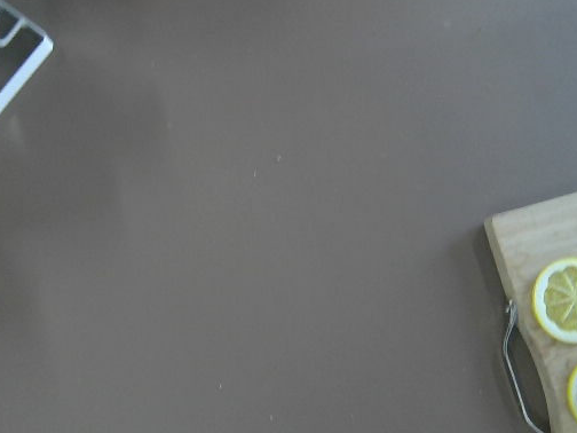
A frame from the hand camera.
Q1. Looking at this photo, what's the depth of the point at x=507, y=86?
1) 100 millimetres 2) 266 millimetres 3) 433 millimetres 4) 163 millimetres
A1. 3

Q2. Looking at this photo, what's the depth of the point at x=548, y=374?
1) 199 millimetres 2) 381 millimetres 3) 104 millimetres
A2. 2

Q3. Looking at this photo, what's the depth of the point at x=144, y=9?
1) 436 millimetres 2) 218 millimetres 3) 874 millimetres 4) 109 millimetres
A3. 1

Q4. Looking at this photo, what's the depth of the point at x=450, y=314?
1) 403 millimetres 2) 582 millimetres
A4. 1

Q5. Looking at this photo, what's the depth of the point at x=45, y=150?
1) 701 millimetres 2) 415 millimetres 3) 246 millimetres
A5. 2

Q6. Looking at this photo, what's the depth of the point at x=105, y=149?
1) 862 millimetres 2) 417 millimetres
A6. 2

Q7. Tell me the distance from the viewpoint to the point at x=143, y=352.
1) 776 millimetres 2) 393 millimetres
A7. 2

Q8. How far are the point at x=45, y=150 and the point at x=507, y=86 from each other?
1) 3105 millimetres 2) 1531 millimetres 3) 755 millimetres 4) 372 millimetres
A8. 4

